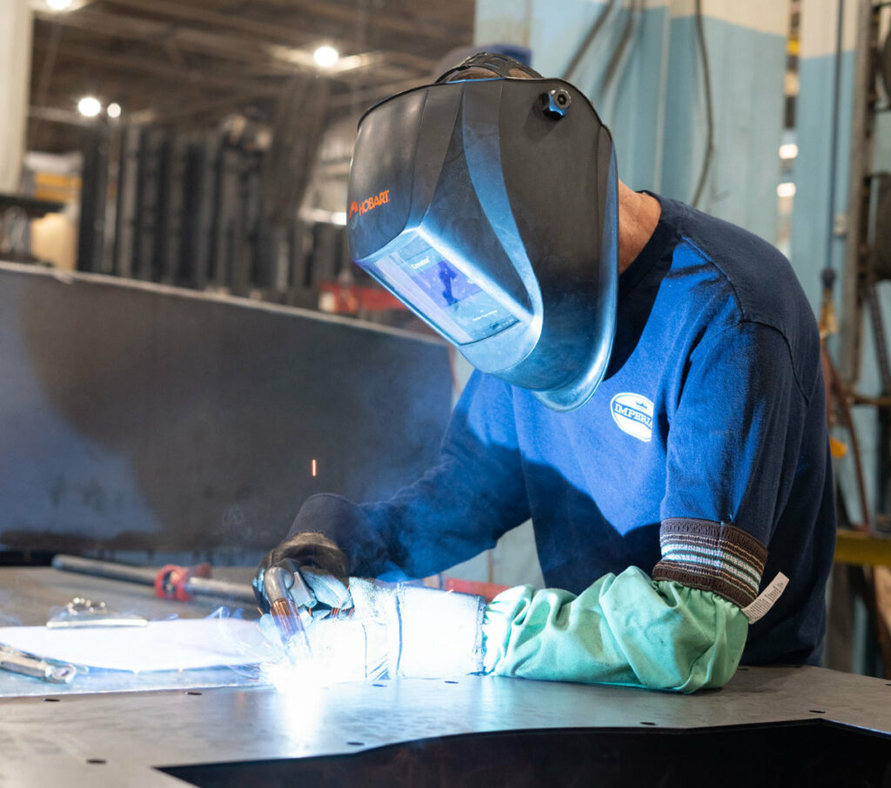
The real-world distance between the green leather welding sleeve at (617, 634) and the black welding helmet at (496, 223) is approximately 0.37 m.
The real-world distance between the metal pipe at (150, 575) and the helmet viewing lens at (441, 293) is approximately 0.65 m.
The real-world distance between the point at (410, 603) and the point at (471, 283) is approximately 0.29 m.
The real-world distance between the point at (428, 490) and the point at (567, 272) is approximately 0.46 m.
